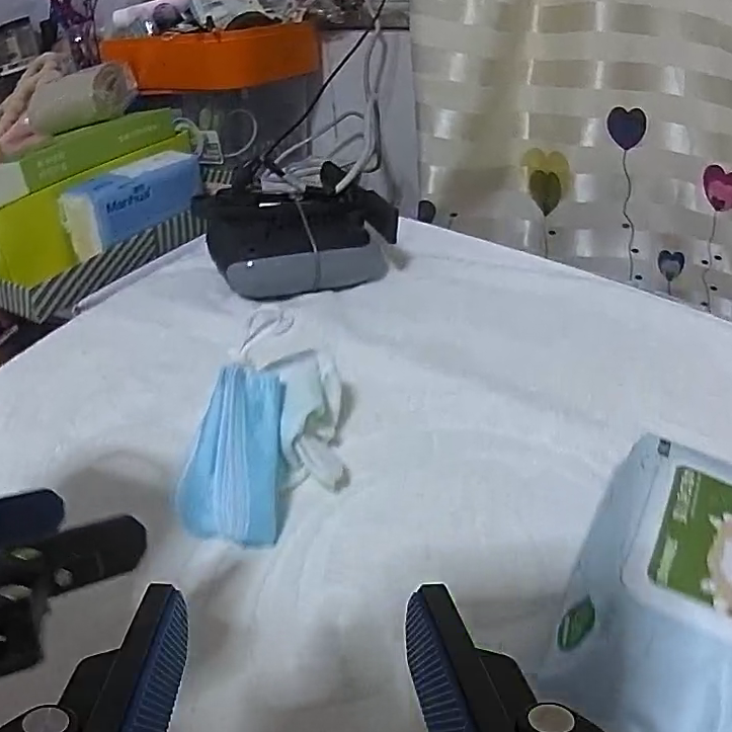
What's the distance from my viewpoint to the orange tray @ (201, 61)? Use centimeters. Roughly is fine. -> I'd estimate 66 cm.
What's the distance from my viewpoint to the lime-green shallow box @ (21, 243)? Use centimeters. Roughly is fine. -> I'd estimate 56 cm.
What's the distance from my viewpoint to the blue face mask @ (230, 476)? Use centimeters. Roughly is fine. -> I'd estimate 30 cm.
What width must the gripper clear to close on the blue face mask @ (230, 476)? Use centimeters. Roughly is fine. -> Close to 4 cm.
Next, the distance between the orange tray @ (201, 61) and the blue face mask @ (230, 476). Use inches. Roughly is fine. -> Roughly 24 in.
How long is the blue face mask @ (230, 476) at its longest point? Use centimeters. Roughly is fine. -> Maybe 9 cm.
